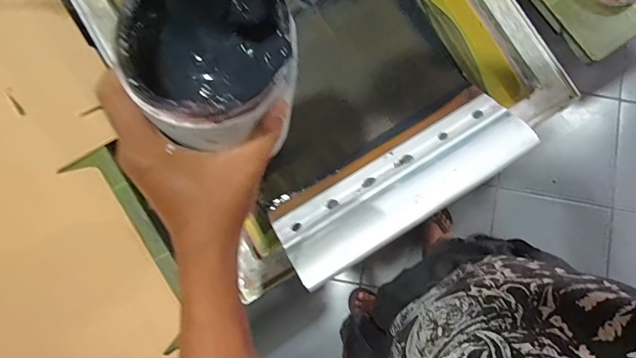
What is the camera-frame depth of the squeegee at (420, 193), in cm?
49.4
